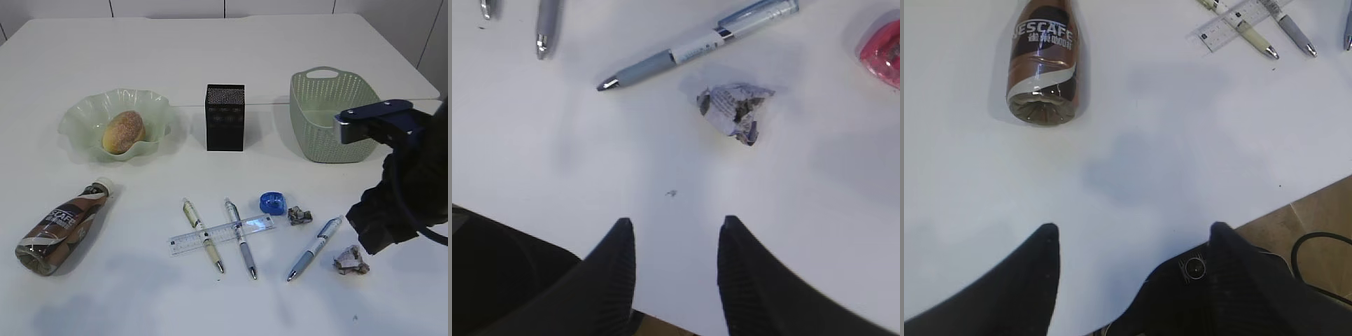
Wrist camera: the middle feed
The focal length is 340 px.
- L/R offset from the gripper to the pink sharpener at pixel 882,46: 5 inches to the right.
- required lateral move for the paper ball at pixel 733,108: Right.
- required vertical fingertip shift to the pink sharpener at pixel 882,46, wrist frame: 2 inches up.
- tool tip to the pink sharpener at pixel 882,46 along axis: 4 inches.
